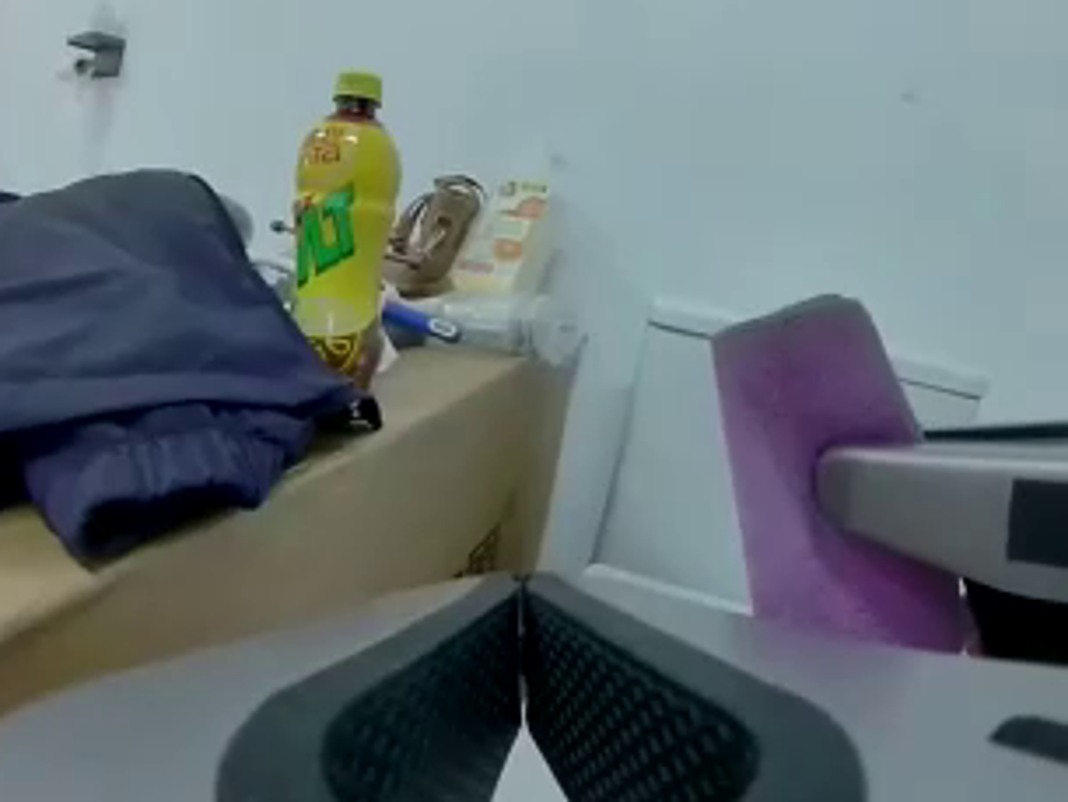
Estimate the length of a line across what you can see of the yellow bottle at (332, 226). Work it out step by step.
Actual size: about 5.6 cm
Opposite edges: (296, 222), (386, 233)
Apparent size = sqrt((386 - 296)^2 + (233 - 222)^2) = 91 px
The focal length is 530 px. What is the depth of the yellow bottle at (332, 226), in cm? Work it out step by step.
Distance from the camera = focal length * actual size / apparent size = 530 * 5.6 / 91 = 32.6 cm
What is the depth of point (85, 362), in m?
0.16
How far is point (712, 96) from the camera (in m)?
0.68
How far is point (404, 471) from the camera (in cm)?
30.9
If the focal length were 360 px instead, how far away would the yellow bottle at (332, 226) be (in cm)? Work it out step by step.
Distance from the camera = focal length * actual size / apparent size = 360 * 5.6 / 91 = 22.2 cm
